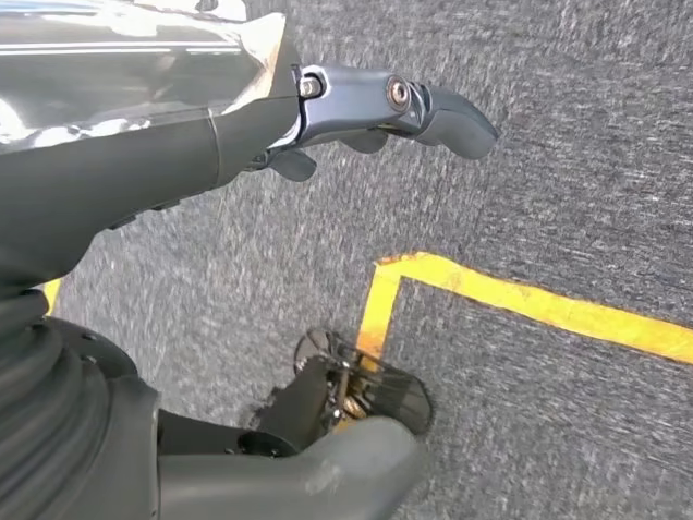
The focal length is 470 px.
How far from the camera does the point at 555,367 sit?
2.280ft

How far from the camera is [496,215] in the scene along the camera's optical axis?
0.735 metres

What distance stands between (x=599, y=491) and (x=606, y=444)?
0.231ft

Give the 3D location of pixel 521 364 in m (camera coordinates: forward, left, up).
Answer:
(0.714, -0.272, -0.162)

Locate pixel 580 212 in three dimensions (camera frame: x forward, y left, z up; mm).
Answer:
(688, -352, 72)

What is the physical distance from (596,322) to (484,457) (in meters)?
0.273

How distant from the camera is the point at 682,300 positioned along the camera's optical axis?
63.3cm

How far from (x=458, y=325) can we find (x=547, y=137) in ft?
1.060

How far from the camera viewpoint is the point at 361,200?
2.686 feet

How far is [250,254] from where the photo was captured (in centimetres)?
89.9

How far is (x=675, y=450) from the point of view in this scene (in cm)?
63.2

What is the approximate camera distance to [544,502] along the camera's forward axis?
0.694 meters

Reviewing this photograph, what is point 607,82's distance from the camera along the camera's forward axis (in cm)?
67.7

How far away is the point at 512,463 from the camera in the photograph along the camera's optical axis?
0.714 metres

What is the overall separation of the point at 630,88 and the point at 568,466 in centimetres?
56.7

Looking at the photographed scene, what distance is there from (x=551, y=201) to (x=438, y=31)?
337 millimetres

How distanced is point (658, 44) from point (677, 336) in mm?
420

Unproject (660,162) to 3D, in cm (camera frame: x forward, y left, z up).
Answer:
(64.8, -45.2, 14.0)
